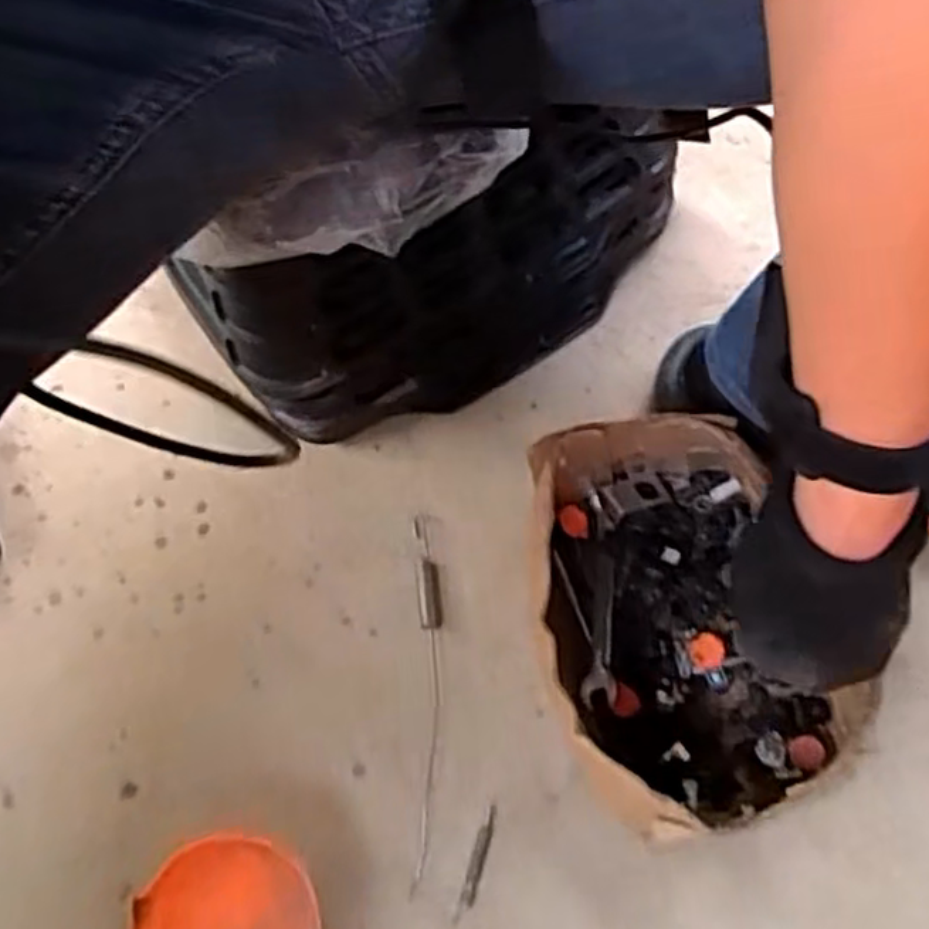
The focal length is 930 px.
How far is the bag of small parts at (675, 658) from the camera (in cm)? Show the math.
Edges: (574, 426), (770, 812)
True size: about 23.8 cm
Size in pixels = sqrt((770 - 574)^2 + (812 - 426)^2) = 433 px
Depth = focal length * true size / size in pixels = 930 * 23.8 / 433 = 51.1 cm
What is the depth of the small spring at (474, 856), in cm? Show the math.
Edges: (490, 803), (457, 920)
True size: about 6.6 cm
Size in pixels = sqrt((490 - 457)^2 + (920 - 803)^2) = 122 px
Depth = focal length * true size / size in pixels = 930 * 6.6 / 122 = 50.3 cm
